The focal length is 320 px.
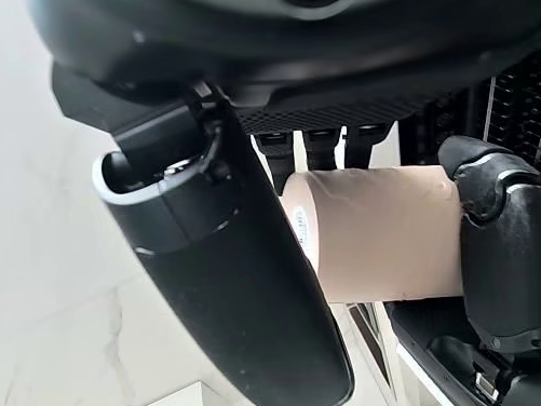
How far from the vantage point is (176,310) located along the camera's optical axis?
0.210 feet

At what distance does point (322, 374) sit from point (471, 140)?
0.133 metres

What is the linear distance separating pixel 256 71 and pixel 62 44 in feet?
0.090

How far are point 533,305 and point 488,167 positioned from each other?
54mm

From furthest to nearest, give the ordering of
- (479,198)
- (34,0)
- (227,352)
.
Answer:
(479,198), (227,352), (34,0)

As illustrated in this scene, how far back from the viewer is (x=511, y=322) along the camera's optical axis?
4.61 inches

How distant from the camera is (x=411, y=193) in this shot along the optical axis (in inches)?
5.59

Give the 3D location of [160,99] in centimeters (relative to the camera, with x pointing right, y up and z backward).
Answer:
(-1.8, 1.7, -5.5)

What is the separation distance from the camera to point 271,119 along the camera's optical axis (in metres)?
0.101

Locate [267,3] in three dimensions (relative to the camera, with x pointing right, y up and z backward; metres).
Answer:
(0.000, 0.025, -0.043)

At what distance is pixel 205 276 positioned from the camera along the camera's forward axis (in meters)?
0.059

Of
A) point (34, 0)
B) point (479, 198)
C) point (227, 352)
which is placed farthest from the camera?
point (479, 198)

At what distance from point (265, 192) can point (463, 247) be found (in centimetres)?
11.4

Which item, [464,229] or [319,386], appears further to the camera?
[464,229]

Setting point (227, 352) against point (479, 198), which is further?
point (479, 198)

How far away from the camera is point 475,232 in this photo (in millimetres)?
130

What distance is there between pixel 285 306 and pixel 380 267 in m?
0.093

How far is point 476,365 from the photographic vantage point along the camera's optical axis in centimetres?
13.4

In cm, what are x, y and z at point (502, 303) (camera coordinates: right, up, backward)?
(8.7, -3.8, -11.9)

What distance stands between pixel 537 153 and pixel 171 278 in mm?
588

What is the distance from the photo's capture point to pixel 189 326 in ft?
0.214

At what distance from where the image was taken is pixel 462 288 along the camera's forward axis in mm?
145
